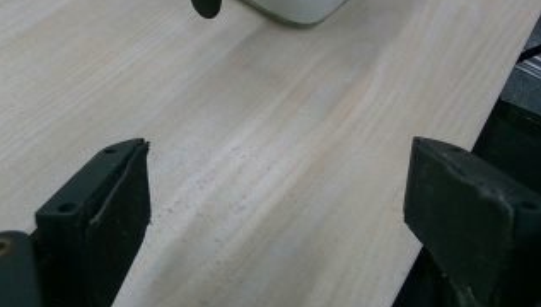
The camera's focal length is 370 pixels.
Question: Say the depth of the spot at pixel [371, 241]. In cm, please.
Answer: 13.4 cm.

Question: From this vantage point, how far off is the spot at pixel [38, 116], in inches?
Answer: 5.6 in.

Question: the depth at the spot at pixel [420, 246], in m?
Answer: 0.135 m.

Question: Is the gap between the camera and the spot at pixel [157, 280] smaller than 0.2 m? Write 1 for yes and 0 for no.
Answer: 1

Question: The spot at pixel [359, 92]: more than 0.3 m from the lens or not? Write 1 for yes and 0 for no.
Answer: 0

